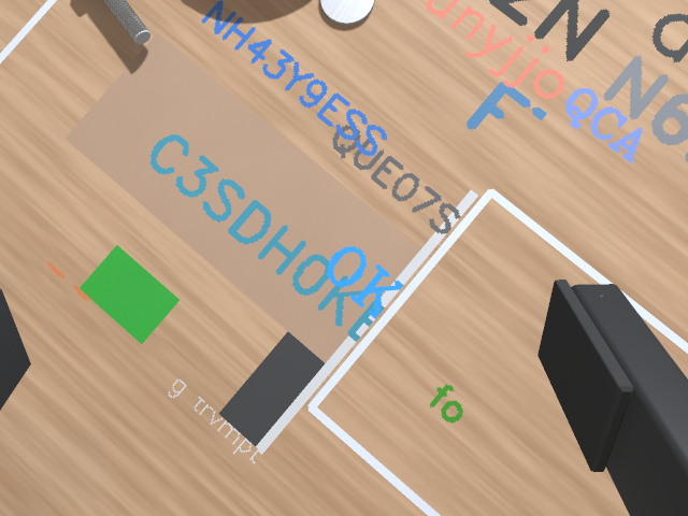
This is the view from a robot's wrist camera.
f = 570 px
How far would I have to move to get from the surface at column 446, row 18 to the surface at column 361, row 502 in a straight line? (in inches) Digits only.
8.2
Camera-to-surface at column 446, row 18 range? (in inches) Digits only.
9.8
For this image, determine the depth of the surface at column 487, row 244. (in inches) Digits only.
9.4
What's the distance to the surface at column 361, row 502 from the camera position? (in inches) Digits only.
9.1
